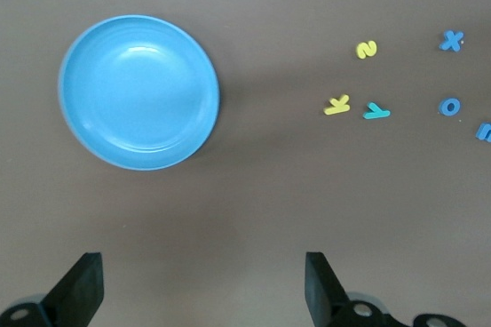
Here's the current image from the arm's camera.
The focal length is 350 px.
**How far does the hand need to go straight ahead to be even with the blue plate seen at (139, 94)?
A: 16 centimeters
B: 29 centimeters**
B

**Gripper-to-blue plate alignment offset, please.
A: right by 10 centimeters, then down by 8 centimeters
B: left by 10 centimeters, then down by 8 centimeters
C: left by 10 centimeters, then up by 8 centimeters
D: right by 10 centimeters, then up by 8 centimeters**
C

